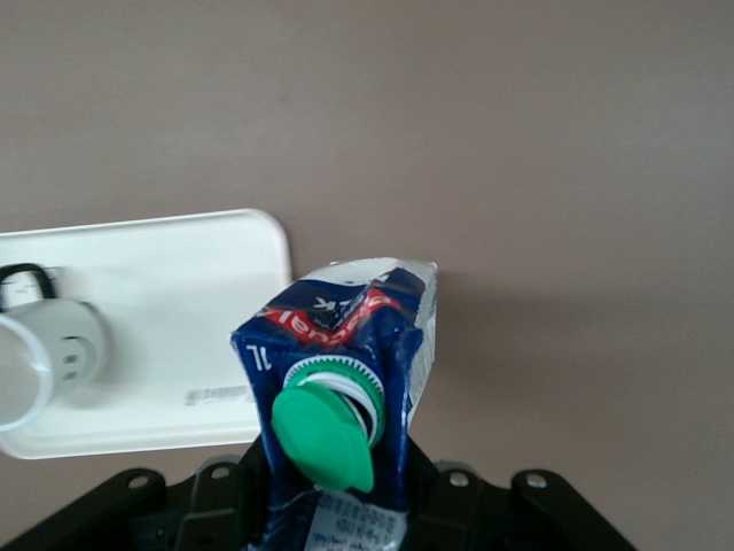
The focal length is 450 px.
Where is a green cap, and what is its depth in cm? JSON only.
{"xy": [319, 433], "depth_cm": 11.8}
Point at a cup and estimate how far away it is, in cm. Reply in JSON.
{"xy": [54, 344], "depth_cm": 35.2}
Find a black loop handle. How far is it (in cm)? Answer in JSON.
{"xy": [8, 270], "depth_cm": 36.7}
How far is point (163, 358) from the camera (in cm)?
42.6
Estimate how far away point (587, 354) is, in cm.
42.4
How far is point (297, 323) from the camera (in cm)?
13.8
